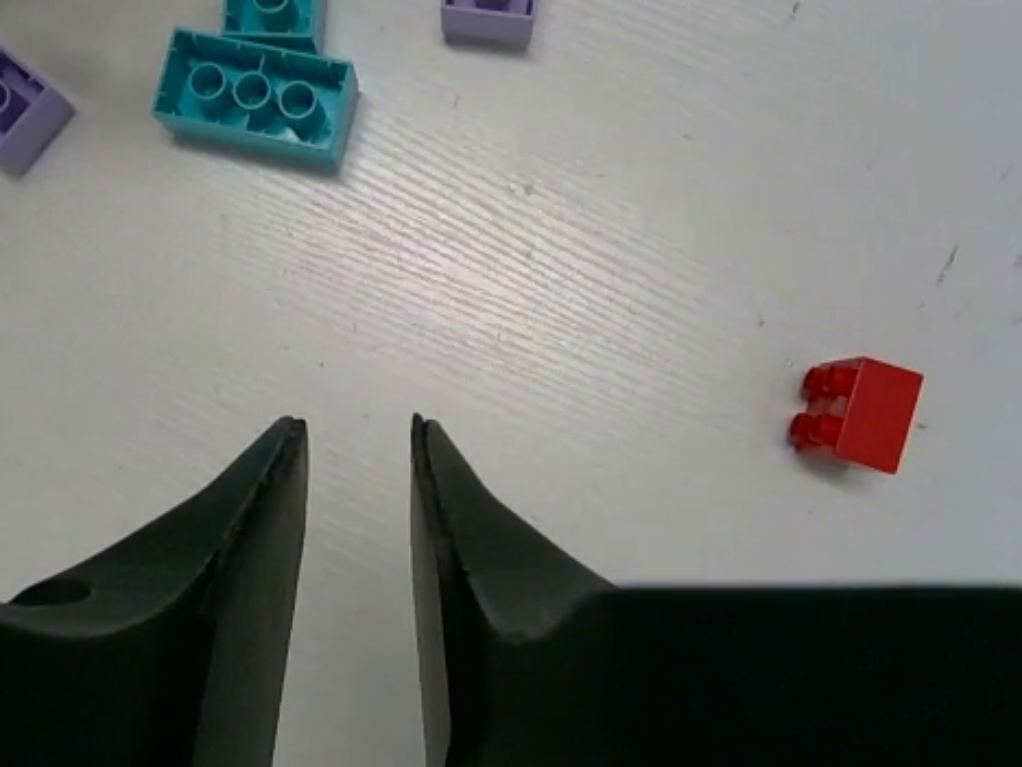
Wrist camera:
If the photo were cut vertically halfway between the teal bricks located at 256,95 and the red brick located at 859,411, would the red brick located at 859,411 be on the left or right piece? right
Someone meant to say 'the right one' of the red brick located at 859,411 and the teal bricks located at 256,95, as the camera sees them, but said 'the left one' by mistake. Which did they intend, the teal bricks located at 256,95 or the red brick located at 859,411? the red brick
